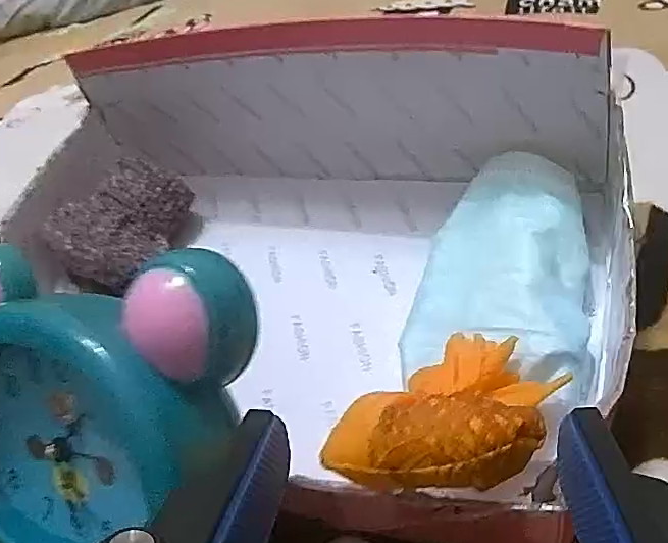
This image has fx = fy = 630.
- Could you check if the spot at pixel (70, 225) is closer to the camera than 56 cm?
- yes
